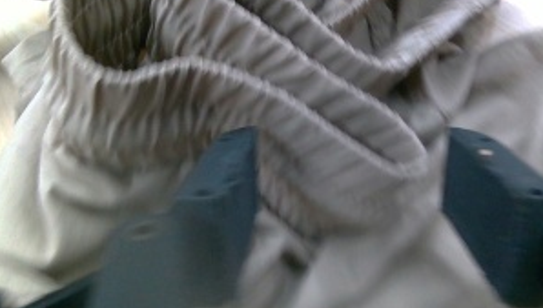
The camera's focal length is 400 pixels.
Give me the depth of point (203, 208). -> 0.069 m
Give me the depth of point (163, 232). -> 0.066 m
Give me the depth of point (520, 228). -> 0.067 m
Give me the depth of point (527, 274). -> 0.069 m
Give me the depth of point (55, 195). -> 0.124 m
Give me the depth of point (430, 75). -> 0.184 m
